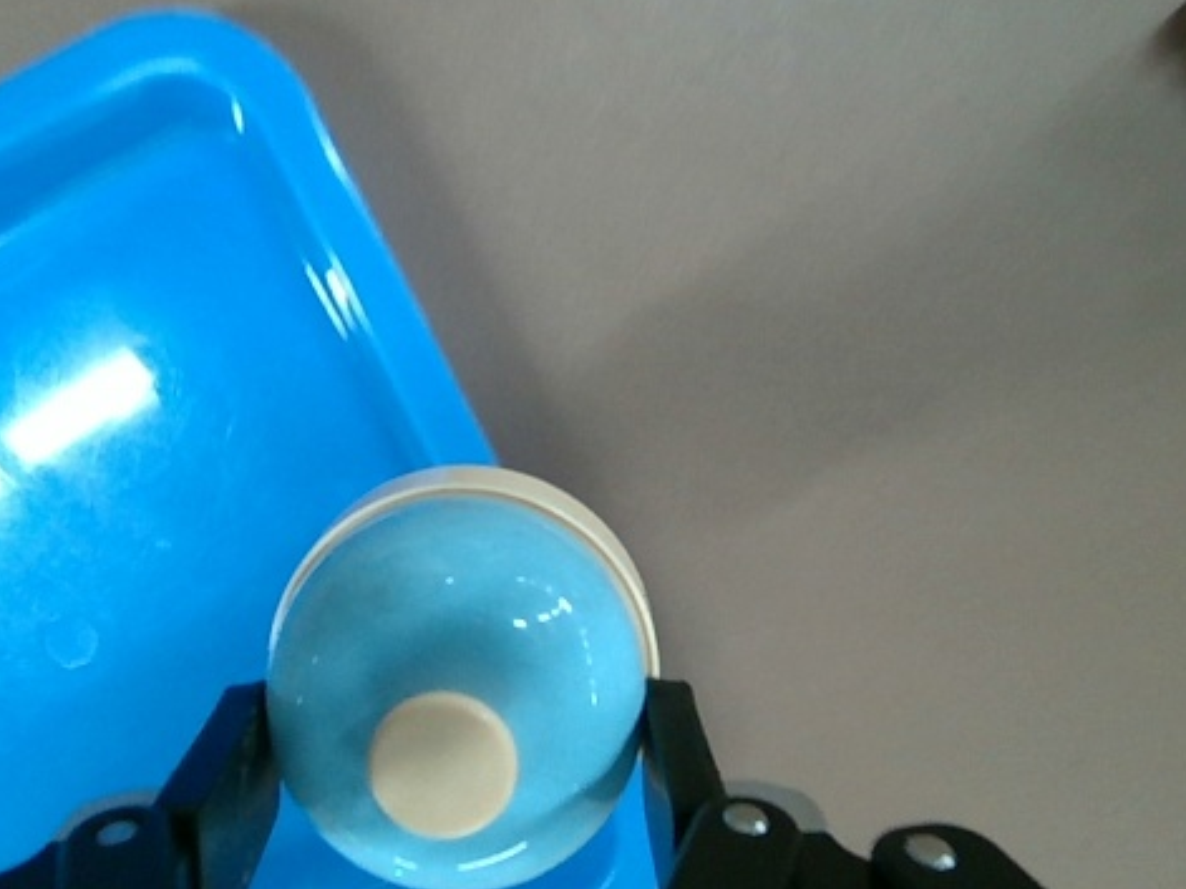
The image puts the cream button at a depth of 12.3cm.
The real-world width of the cream button is close to 1.9cm.
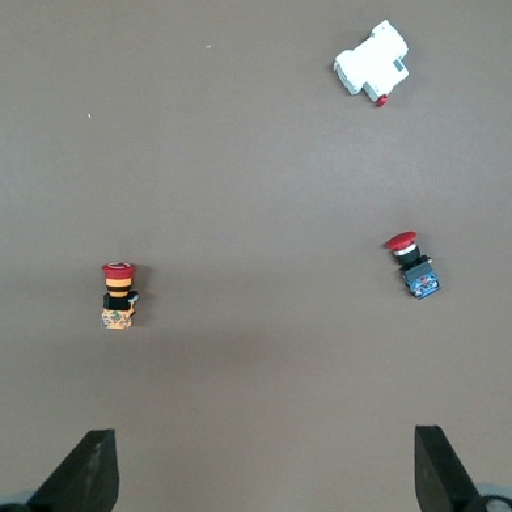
The image puts the white breaker at a depth of 57.9cm.
The real-world width of the white breaker is close to 8.3cm.
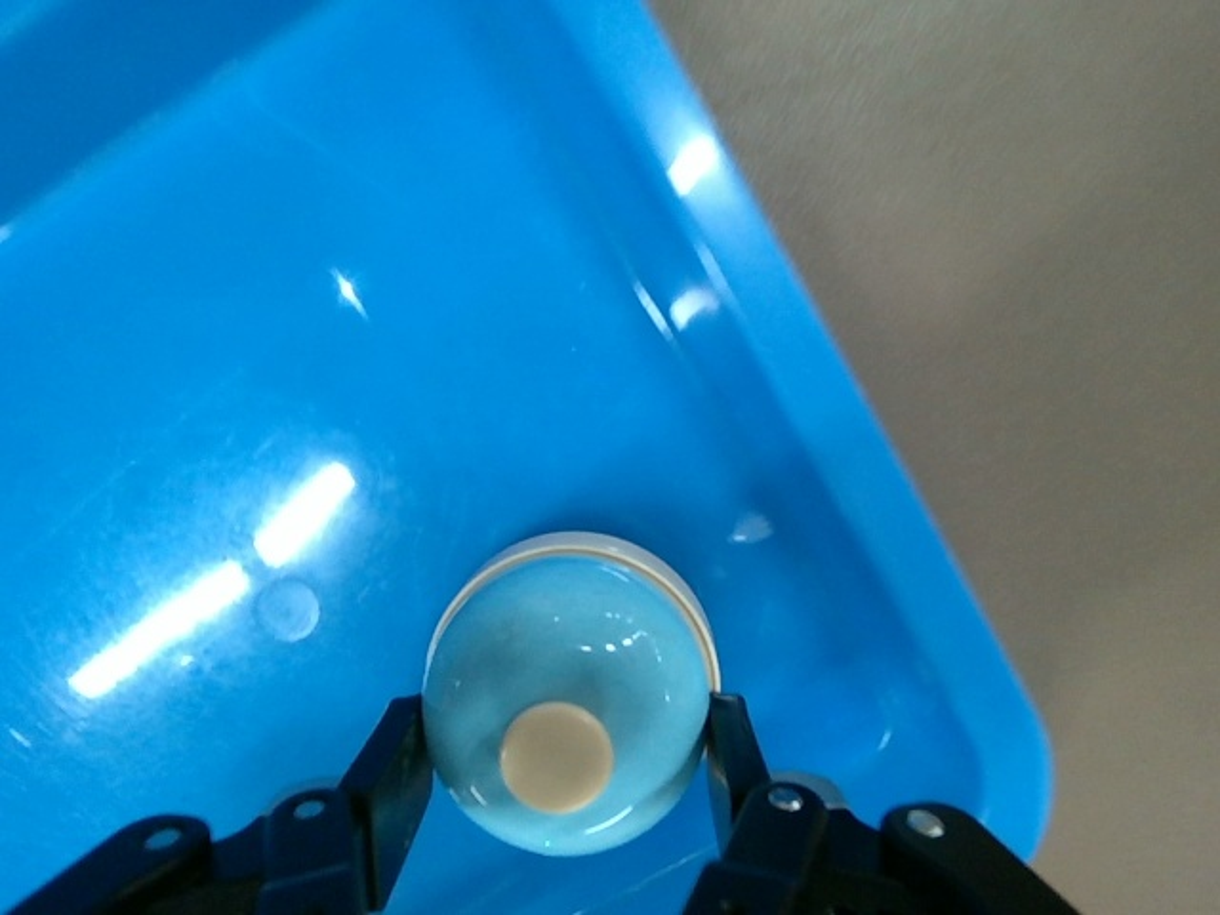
The image puts the blue bell at a depth of 12.3cm.
The real-world width of the blue bell is close to 5.3cm.
